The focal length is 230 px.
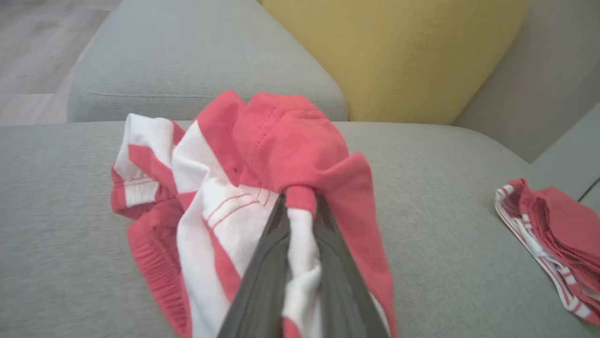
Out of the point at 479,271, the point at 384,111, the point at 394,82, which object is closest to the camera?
the point at 479,271

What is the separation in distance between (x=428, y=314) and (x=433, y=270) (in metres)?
0.04

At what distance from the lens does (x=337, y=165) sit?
10.0 centimetres

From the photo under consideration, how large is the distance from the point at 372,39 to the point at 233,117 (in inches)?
20.66

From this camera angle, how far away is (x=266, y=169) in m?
0.11

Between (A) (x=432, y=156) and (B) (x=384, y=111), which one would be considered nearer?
(A) (x=432, y=156)

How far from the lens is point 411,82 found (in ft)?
1.61

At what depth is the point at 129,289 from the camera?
13.9 centimetres

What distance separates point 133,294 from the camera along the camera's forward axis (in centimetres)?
13.8

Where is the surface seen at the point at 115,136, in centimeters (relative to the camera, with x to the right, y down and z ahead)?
(-19.9, -4.6, 24.1)

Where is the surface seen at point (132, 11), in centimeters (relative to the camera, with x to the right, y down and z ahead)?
(-43.3, -43.3, 56.6)

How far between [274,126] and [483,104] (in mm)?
723

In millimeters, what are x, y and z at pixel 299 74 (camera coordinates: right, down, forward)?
(-1, -239, 520)

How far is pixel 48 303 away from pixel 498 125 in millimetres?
833

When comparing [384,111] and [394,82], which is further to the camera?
[384,111]

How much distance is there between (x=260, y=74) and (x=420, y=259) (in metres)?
0.44

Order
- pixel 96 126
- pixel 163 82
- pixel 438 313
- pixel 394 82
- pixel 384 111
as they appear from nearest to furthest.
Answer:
pixel 438 313 < pixel 96 126 < pixel 163 82 < pixel 394 82 < pixel 384 111

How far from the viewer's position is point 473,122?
629 mm

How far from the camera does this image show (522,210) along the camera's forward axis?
0.26m

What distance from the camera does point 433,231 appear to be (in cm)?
23.0

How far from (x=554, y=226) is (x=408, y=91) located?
1.191 feet

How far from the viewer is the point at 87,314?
12.5 centimetres

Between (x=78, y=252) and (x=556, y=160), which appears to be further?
(x=556, y=160)
